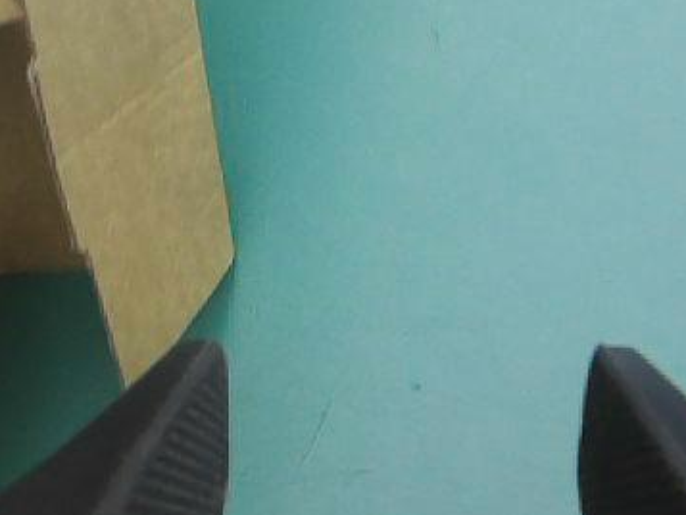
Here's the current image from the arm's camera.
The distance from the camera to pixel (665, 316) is 38.5 centimetres.
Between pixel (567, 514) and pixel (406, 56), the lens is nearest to pixel (567, 514).
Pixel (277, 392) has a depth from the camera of 37.4 centimetres.
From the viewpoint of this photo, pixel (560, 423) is 36.9 centimetres away.
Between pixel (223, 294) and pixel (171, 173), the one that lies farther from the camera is pixel (223, 294).
